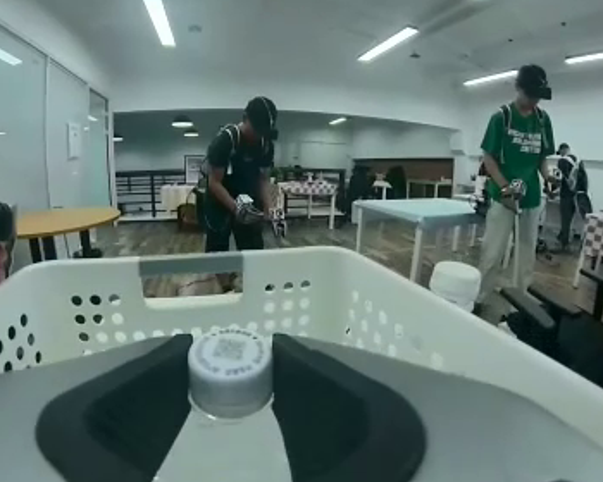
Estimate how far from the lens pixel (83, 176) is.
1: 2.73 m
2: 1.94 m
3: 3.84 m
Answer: 1
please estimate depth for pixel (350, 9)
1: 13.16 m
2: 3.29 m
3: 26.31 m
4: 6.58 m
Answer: 2
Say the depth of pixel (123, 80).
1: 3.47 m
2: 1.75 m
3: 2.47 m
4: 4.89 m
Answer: 1
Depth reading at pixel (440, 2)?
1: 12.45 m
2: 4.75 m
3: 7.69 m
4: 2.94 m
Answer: 4
